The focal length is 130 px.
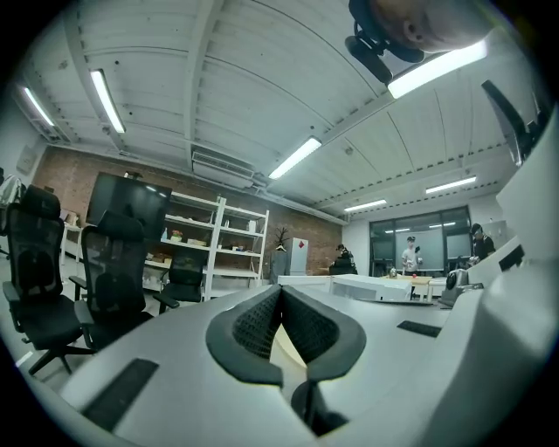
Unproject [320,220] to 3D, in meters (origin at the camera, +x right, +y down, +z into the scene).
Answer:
(1.496, -0.012, 4.810)

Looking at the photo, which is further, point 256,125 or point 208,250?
point 208,250

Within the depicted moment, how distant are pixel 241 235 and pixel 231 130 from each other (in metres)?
2.193

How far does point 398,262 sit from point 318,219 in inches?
126.15

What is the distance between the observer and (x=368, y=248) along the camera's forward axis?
430.1cm

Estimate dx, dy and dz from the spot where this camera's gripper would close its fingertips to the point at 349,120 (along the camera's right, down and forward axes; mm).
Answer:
(872, -1345, 1223)

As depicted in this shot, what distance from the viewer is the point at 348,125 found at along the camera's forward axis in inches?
52.90

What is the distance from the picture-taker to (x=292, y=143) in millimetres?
2056

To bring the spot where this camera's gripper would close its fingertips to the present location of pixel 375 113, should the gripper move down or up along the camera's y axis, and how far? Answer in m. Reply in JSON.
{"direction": "up", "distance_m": 1.223}

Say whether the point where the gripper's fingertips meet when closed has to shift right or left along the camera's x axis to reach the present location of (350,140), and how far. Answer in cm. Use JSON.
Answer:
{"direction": "right", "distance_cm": 110.3}

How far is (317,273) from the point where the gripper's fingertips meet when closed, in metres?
4.788

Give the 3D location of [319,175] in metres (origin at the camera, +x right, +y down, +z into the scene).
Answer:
(0.880, -1.053, 2.882)

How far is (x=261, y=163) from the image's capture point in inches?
106.33

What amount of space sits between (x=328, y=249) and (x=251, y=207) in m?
3.277

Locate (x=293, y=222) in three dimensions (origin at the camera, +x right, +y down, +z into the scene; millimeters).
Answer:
(409, 45, 4125)

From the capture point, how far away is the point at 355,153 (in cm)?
201.0

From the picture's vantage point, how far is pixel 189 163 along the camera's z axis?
2.407 m

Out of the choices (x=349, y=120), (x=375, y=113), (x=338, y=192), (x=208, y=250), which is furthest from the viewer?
(x=338, y=192)

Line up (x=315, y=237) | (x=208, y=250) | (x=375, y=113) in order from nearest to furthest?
(x=375, y=113), (x=208, y=250), (x=315, y=237)

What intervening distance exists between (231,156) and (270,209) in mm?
1841

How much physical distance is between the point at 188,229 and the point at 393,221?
6119 millimetres

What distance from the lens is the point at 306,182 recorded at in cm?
329.9

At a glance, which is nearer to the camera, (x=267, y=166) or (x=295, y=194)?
(x=267, y=166)

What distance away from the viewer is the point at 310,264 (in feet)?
13.900

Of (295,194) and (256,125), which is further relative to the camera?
(295,194)

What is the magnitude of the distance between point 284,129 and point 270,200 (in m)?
1.987

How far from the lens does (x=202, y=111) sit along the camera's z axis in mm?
1441
